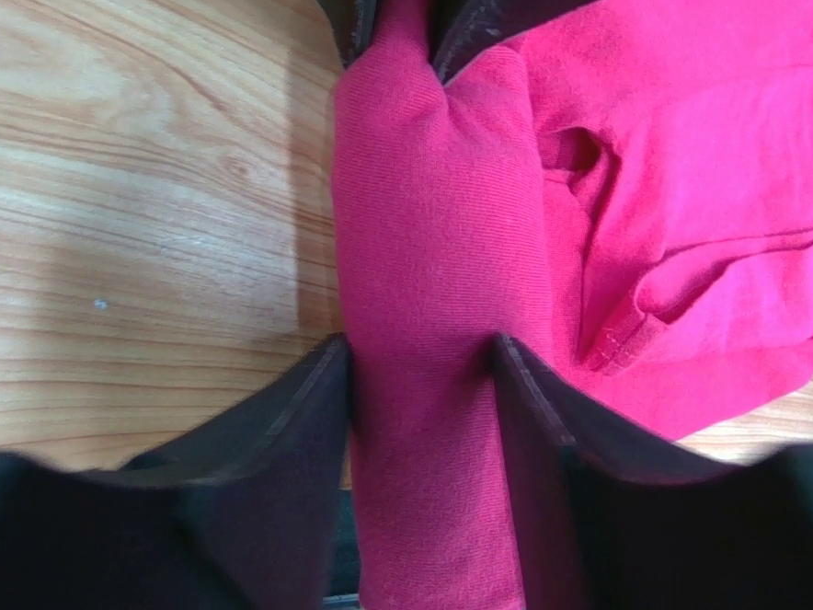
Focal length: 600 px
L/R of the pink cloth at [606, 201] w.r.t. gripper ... Right.
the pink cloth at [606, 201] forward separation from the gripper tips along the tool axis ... 6 cm.
